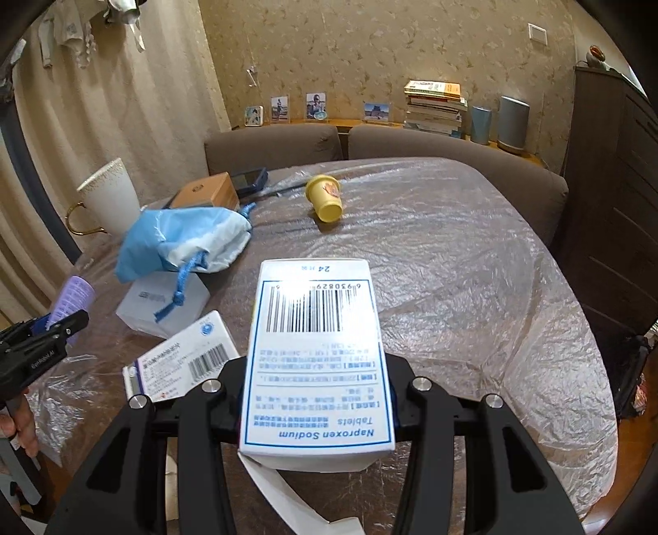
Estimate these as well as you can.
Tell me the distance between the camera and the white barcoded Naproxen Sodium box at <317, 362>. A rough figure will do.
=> Approx. 65 mm.
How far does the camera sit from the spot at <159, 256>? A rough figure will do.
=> Approx. 170 mm.
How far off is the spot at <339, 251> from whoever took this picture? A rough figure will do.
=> Approx. 204 mm.
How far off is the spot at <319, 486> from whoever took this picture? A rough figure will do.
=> Approx. 95 mm.
